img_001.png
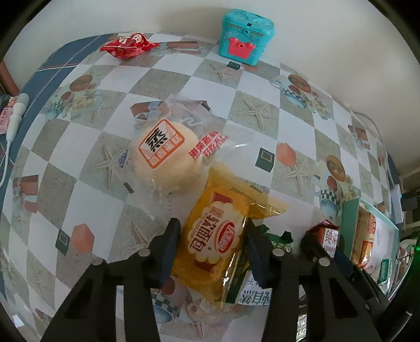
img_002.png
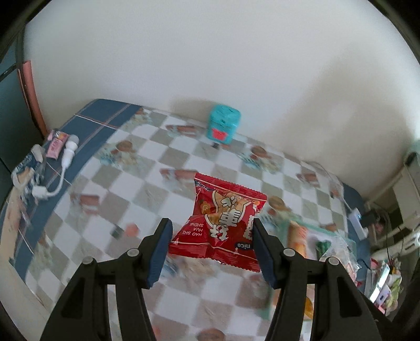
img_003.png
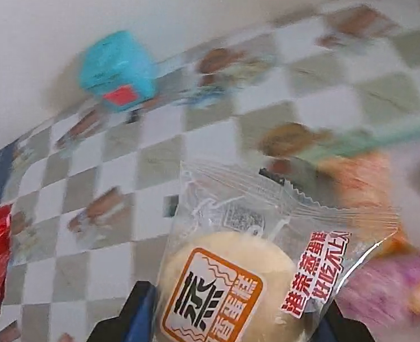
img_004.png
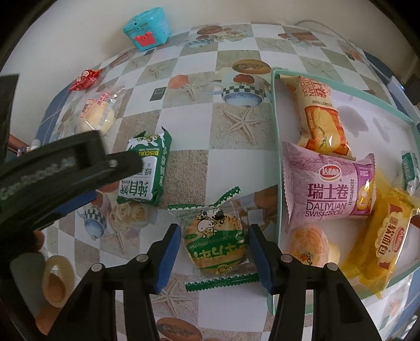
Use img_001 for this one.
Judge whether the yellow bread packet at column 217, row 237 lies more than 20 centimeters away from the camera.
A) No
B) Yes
A) No
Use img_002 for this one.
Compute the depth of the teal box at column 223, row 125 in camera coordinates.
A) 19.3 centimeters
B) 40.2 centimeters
B) 40.2 centimeters
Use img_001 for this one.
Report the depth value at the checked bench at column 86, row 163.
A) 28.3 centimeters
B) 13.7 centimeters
B) 13.7 centimeters
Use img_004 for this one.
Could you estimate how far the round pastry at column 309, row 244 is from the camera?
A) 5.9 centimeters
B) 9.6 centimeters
B) 9.6 centimeters
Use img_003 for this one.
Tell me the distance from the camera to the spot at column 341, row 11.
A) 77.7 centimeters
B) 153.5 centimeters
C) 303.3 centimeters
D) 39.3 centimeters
D) 39.3 centimeters
